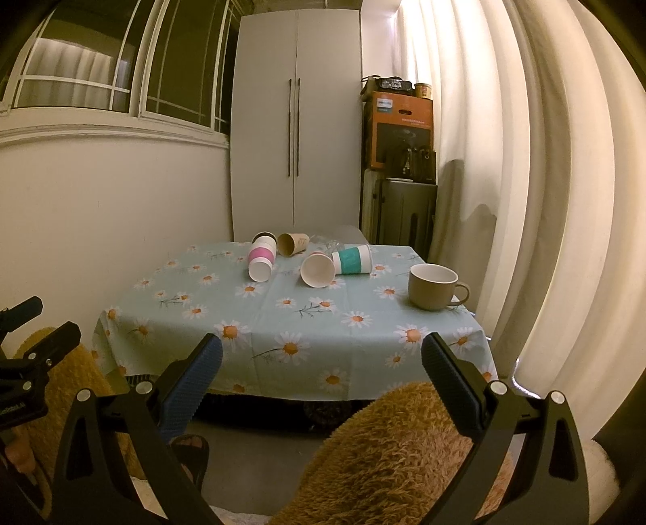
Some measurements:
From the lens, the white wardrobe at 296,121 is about 160.3 centimeters away.
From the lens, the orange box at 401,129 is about 134.3 centimeters away.
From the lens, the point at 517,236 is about 69.2 centimeters away.
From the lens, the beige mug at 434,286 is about 41.4 centimeters away.
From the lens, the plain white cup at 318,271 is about 53.4 centimeters away.
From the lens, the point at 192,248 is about 80.1 centimeters away.
